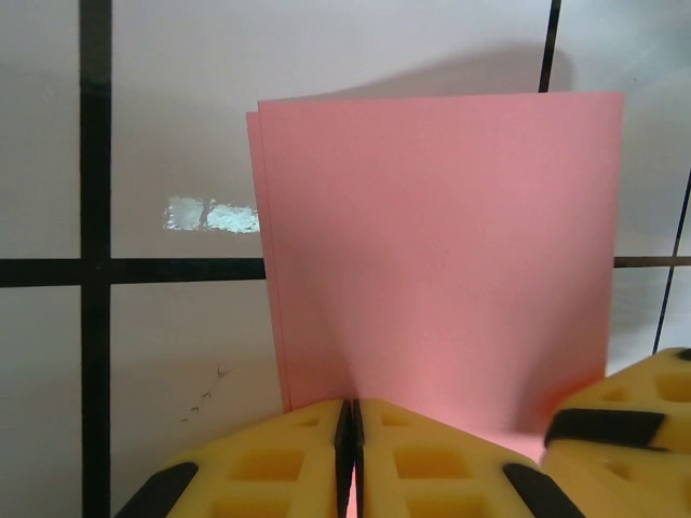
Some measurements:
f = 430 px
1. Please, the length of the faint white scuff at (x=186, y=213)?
1.5cm
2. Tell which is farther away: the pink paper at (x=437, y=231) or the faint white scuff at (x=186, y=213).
the pink paper
